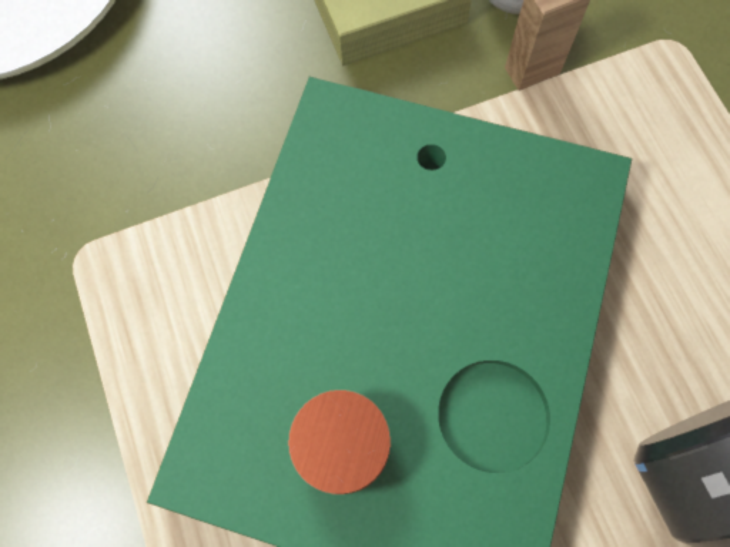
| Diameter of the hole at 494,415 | 4.2 cm |
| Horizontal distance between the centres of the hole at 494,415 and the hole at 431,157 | 10.9 cm |
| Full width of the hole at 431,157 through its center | 1.2 cm |
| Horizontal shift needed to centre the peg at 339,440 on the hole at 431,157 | 12.3 cm |
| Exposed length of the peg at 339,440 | 2.2 cm |
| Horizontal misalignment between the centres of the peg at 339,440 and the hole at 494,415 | 5.7 cm |
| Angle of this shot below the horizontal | 72° |
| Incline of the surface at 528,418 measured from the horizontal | 0° |
